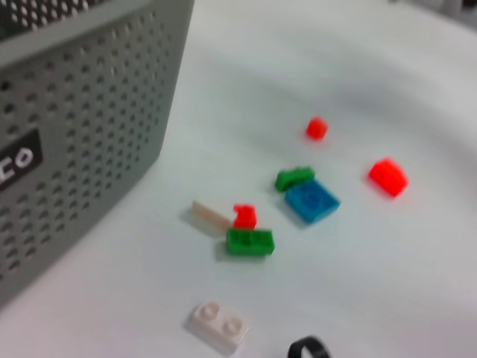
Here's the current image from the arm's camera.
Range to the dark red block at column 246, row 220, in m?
I'd estimate 0.321 m.

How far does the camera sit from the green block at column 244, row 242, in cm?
About 30.7 cm from the camera.

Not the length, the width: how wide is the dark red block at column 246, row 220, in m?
That'd be about 0.014 m.

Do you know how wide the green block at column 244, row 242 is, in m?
Roughly 0.017 m.

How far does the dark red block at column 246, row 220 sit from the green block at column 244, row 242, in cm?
Somewhere around 2.0 cm.

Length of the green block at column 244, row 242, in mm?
33 mm.

